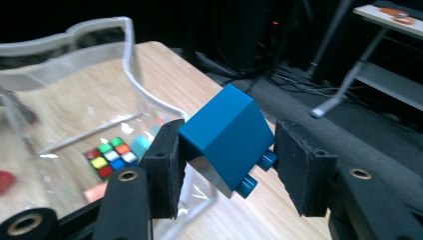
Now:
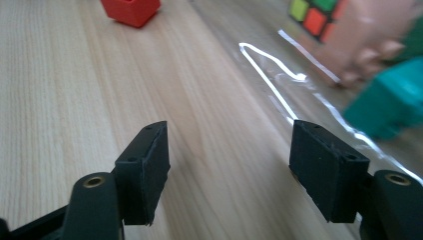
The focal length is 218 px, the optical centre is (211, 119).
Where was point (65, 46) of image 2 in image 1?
out of view
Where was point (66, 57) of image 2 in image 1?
out of view
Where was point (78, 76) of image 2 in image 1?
out of view
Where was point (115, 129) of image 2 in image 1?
out of view
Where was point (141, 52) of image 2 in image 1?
out of view
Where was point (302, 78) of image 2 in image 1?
hidden
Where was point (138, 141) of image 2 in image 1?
on the gripper
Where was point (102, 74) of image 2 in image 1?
out of view
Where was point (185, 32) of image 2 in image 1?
[29, 195]
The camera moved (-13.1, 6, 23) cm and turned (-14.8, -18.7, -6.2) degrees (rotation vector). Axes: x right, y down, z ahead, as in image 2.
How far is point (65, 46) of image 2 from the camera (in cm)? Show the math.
In image 1: out of view, so can't triangulate
Depth by eye ≈ 16.1 cm
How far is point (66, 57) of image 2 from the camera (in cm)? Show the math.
In image 1: out of view, so can't triangulate
Depth by eye ≈ 15.4 cm
